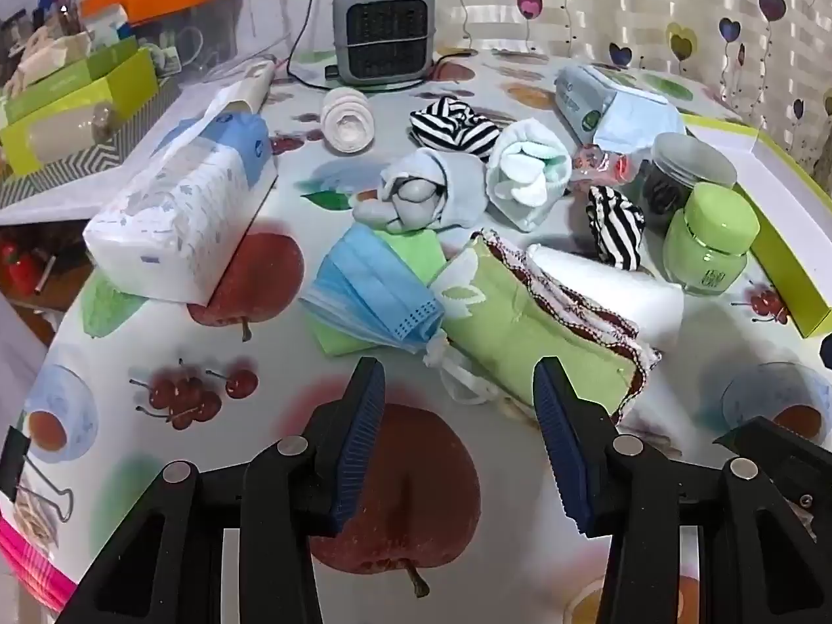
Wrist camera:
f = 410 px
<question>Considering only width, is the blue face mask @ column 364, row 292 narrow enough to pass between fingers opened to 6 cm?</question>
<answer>Yes</answer>
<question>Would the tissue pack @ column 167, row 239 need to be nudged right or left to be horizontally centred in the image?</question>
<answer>Right</answer>
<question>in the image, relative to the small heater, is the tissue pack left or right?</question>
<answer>Left</answer>
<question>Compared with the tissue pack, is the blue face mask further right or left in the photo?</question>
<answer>Right</answer>
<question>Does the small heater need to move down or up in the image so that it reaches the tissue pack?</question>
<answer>Down</answer>
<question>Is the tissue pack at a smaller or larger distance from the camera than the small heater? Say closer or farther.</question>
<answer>Closer</answer>
